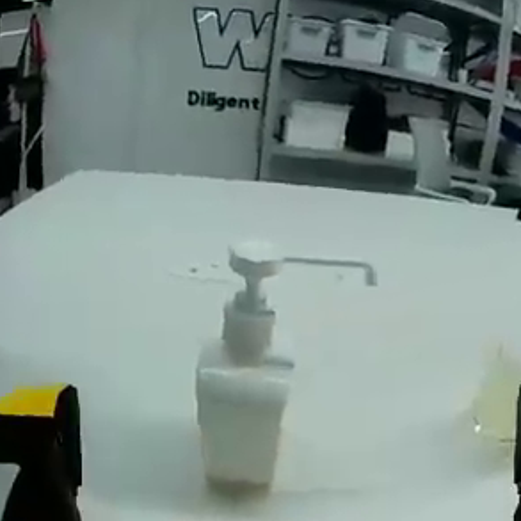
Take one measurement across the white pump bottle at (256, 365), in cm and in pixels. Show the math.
Physical size ≈ 6.0 cm
Edges: (199, 358), (293, 371)
Apparent size = √((293 − 199)² + (371 − 358)²) = 95 px
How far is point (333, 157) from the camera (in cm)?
226.4
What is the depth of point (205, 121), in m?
2.489
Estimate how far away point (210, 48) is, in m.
2.309
